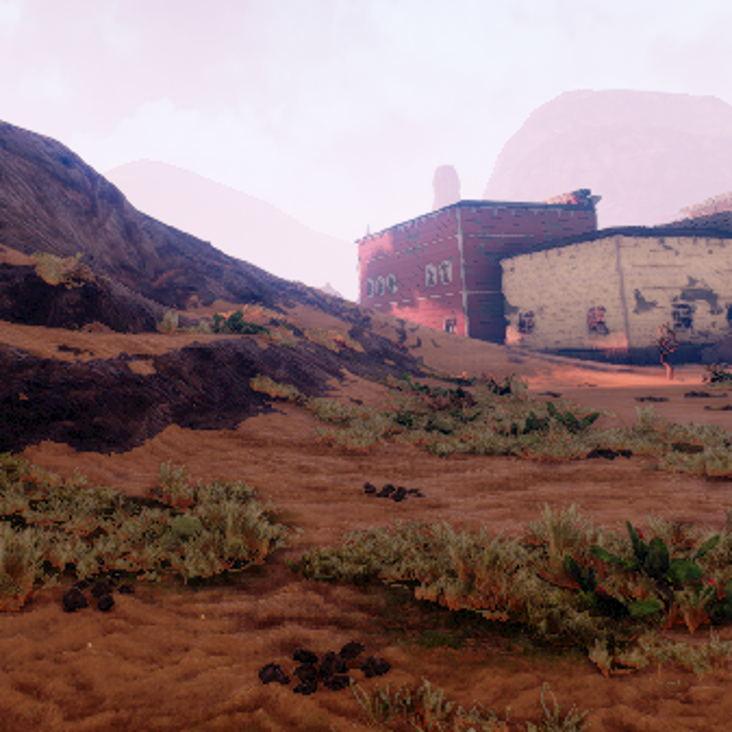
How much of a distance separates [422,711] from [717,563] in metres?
2.39

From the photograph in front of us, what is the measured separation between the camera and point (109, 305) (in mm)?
13375

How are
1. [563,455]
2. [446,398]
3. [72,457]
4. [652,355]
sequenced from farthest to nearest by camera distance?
[652,355], [446,398], [563,455], [72,457]

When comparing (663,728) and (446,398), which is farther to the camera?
(446,398)

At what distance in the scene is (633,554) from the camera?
4.70 meters

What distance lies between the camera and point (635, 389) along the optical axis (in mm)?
21486

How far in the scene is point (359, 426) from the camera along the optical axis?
1102 cm

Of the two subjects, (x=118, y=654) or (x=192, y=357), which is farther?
(x=192, y=357)

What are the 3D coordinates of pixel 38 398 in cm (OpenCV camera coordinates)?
(-388, 37, 791)

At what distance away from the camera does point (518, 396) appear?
17.9 meters

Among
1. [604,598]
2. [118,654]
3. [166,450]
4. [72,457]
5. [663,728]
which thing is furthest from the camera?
[166,450]

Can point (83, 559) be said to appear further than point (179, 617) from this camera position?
Yes

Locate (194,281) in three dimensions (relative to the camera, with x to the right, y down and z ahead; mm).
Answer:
(-6628, -3288, 25793)

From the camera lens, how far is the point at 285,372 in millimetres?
14018

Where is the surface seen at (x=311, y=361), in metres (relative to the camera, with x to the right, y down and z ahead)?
(-1.39, -0.19, 16.85)

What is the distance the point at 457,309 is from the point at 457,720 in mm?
47560

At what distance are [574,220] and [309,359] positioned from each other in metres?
41.5

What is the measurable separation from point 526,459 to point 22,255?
10.4 metres

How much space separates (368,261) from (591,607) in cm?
5849

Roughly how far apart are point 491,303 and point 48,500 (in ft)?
151

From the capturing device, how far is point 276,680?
3.34m

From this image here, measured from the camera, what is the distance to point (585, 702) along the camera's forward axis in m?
3.28

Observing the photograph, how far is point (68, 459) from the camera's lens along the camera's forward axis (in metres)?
7.29
